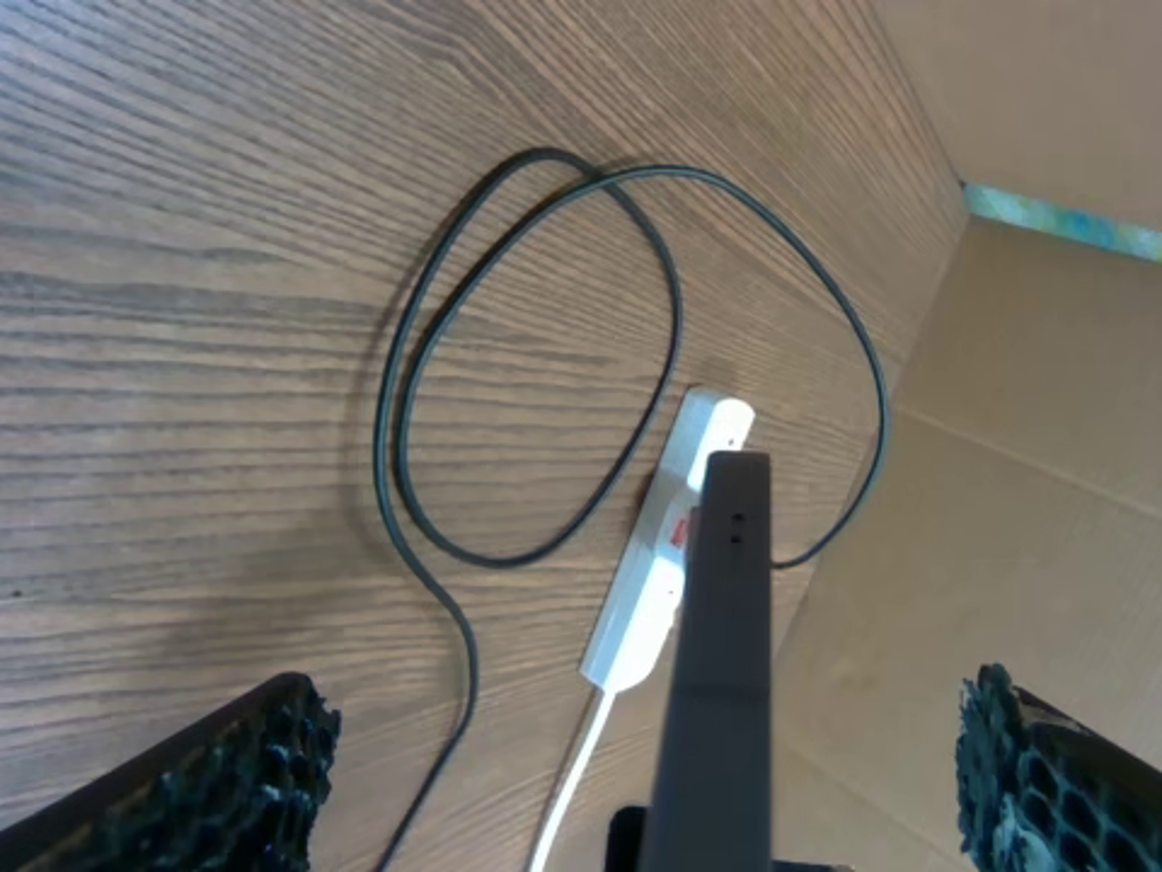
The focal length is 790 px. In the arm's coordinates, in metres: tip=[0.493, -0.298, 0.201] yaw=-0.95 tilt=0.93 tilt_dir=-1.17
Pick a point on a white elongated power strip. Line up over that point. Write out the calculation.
White elongated power strip: at (715, 420)
Where the gripper would land: (4, 268)
Offset right in the image ~ 0.290 m
Offset up in the image ~ -0.194 m
Image right, in the arm's axes = (cos(yaw), sin(yaw)) = (cos(-0.95), sin(-0.95)) = (0.582, -0.813)
Image up, in the arm's axes = (-sin(yaw), cos(yaw)) = (0.813, 0.582)
Move = offset right * image right + offset up * image up = 0.290 * (0.582, -0.813) + (-0.194) * (0.813, 0.582) = (0.011, -0.349) m
New position = tip + move = (0.493, -0.298) + (0.011, -0.349) = (0.504, -0.647) m
Distance to move = sqrt(0.011**2 + (-0.349)**2) = 0.349 m
Lined up already (within 0.02 m)? 0.349 >= 0.02, so no
